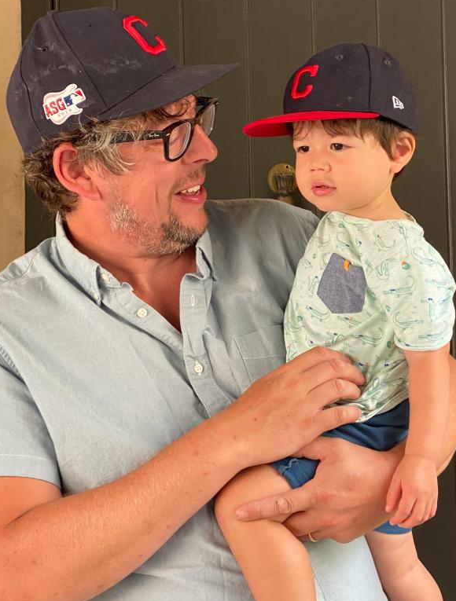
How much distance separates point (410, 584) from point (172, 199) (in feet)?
2.52

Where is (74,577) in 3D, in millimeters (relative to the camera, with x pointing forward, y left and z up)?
(1181, 217, -391)

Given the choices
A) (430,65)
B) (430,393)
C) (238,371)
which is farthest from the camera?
(430,65)

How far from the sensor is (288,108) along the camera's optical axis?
1281mm

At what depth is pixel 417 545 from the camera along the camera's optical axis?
6.60 ft

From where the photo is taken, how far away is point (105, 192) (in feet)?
4.79

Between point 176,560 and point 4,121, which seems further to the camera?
point 4,121

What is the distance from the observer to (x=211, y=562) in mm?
1258

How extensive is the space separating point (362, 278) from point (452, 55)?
1.00 metres

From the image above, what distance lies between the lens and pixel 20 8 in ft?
6.74

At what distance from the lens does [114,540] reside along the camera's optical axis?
117 cm

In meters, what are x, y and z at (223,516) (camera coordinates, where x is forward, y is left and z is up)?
(1.23, 0.01, -0.32)

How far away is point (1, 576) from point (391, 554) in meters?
0.64

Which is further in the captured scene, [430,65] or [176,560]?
[430,65]

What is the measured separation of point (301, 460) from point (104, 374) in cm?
33

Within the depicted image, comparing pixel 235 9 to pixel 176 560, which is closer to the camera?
pixel 176 560

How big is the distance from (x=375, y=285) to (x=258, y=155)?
0.94 meters

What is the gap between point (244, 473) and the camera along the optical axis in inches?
49.4

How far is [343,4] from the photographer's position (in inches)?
79.2

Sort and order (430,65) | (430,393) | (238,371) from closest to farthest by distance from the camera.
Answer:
(430,393) → (238,371) → (430,65)

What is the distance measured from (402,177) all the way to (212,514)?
102 centimetres

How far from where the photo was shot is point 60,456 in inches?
50.3

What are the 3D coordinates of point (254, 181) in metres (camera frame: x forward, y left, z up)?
(2.06, -0.06, 0.29)
